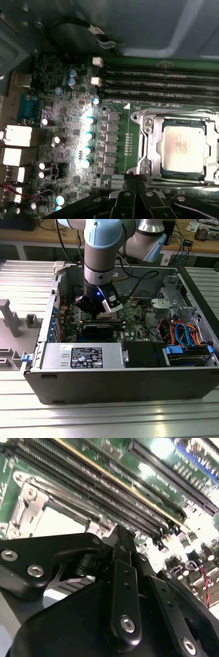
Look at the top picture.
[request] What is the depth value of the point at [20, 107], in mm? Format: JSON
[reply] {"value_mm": 183}
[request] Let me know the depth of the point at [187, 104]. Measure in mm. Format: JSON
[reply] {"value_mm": 174}
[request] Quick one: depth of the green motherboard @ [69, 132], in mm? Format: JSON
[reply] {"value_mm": 186}
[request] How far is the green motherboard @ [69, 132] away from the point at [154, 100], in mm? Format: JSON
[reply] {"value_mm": 91}
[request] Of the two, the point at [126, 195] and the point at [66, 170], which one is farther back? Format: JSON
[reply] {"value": "point at [66, 170]"}
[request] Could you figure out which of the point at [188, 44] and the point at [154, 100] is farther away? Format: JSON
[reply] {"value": "point at [154, 100]"}
